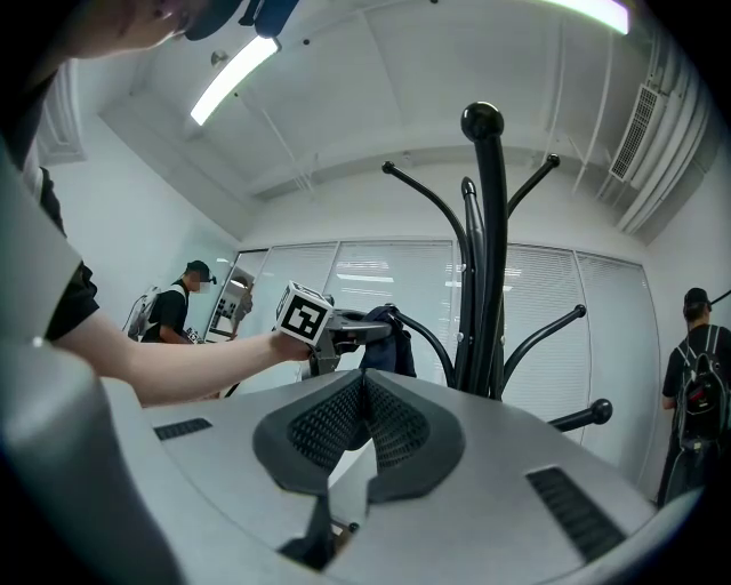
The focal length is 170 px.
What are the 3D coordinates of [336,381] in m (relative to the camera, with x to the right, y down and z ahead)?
(-0.017, 0.052, 0.090)

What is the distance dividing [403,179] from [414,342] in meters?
1.04

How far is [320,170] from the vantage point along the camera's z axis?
2.15m

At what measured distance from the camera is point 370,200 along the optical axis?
182.7 centimetres

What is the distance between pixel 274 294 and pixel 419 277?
1.45 meters

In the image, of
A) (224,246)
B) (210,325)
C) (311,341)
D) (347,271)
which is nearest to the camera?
(311,341)

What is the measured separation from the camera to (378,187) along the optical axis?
1876mm

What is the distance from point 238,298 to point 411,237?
2.27 meters

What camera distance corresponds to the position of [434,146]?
1.42 metres

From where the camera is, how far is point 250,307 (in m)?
1.36

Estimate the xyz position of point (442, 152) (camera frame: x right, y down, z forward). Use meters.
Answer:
(0.886, -1.585, 1.585)

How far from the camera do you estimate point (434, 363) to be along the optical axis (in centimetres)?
100.3

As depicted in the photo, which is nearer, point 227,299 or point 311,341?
point 311,341

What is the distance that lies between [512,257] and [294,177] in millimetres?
2739

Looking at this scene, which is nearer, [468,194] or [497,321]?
[497,321]

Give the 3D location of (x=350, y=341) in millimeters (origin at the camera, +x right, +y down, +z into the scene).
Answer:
(-26, 84, 276)

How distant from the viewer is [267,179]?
86.50 inches

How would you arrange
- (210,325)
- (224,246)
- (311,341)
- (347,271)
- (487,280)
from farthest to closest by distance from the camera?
(224,246) > (210,325) > (347,271) > (311,341) > (487,280)

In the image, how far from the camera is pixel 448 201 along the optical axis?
4.855 ft

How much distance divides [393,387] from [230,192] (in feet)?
11.41

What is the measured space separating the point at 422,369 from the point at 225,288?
275.1cm

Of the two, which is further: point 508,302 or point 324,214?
point 324,214

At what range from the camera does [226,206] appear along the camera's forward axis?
2194 millimetres
